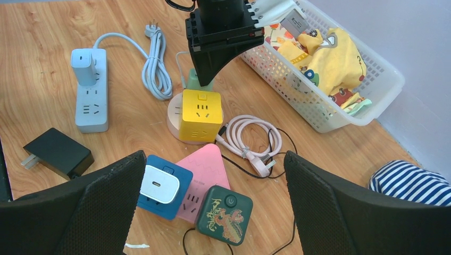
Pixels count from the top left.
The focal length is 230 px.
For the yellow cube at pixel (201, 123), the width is 6 centimeters.
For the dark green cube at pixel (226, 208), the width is 6 centimeters.
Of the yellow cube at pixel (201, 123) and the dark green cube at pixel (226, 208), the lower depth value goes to the dark green cube.
